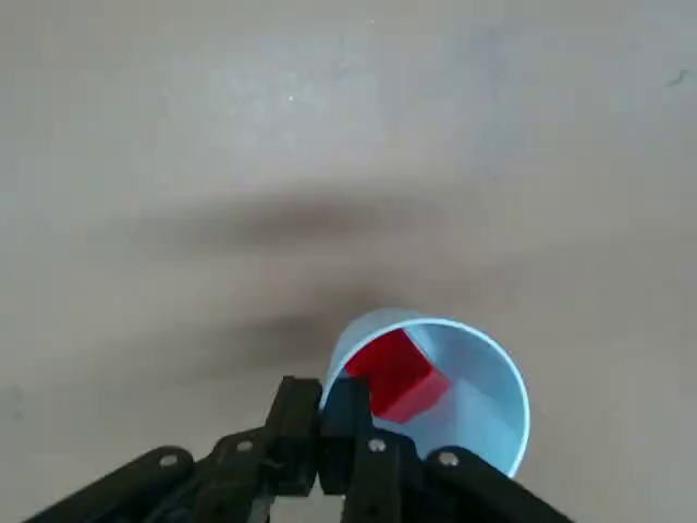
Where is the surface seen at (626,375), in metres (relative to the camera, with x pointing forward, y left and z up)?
(0.307, -0.202, -0.080)

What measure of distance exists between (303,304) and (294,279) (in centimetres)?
1.7

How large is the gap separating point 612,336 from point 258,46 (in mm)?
300

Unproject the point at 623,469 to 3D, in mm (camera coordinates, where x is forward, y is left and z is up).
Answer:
(327, -213, -159)

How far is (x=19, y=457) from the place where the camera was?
27.4 centimetres

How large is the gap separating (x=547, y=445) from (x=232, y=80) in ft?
1.083

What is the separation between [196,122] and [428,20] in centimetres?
14.3

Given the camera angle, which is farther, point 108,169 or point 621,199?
point 621,199

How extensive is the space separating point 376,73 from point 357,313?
0.145 meters

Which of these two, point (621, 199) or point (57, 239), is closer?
point (57, 239)

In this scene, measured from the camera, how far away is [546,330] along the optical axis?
291 millimetres

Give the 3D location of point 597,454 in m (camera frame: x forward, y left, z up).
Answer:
(0.321, -0.189, -0.145)

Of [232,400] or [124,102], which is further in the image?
[232,400]

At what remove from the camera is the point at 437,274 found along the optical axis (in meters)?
0.273

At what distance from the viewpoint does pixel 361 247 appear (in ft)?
0.865

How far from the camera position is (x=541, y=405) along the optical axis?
306 millimetres

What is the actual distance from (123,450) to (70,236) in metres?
0.146

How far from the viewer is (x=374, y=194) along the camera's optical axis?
257 mm

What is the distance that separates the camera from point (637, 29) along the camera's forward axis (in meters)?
0.249

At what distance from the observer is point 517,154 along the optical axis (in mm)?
260

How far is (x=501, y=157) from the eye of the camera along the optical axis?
259 mm
